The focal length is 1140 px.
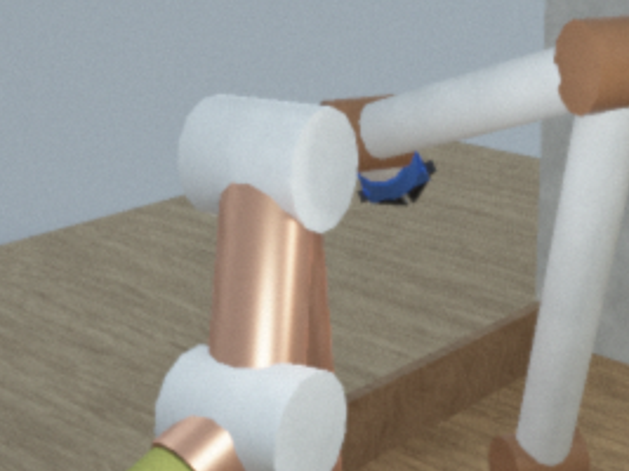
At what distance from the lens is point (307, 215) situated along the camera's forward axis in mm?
937

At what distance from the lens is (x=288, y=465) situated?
855 millimetres

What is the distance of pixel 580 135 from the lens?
37.01 inches

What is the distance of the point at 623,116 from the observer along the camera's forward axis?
2.998 feet

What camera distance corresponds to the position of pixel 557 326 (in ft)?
3.387
